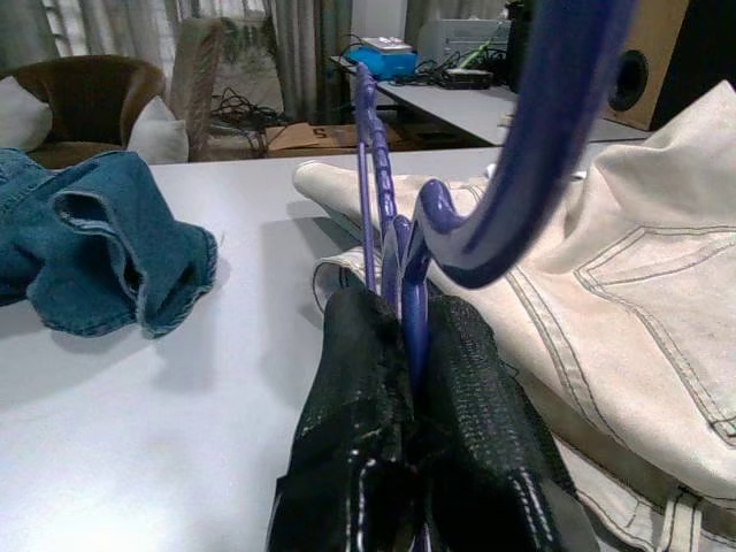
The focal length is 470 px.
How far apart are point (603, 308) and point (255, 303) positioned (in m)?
0.234

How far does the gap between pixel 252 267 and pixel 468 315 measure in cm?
34.0

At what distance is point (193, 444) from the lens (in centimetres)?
23.6

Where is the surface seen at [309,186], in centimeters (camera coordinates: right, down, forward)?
(-5.5, -8.3, 44.5)

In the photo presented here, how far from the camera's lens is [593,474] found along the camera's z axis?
0.206 meters

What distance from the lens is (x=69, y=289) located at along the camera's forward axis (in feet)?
0.987

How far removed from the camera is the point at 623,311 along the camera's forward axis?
0.826 ft

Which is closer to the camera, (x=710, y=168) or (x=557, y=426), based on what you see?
(x=557, y=426)

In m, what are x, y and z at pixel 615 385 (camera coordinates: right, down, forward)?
(0.107, 0.048, 0.201)

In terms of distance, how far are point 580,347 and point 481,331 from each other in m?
0.161

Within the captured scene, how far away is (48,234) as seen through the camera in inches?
11.60

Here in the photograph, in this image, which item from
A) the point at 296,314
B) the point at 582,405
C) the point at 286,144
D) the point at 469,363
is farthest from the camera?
the point at 286,144

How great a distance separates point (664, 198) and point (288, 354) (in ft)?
0.939

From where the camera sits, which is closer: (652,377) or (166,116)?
(652,377)

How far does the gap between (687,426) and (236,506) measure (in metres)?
0.195

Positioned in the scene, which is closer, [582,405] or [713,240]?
[582,405]

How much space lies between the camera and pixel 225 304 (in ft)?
1.145

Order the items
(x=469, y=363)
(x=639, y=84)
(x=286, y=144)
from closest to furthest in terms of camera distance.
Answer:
(x=469, y=363) < (x=639, y=84) < (x=286, y=144)

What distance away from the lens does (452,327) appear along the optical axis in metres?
0.075

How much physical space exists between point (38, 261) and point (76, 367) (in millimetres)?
74

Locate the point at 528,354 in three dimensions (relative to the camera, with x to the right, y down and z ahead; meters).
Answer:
(0.076, 0.038, 0.220)

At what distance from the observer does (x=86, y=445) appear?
234mm

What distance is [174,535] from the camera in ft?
0.640
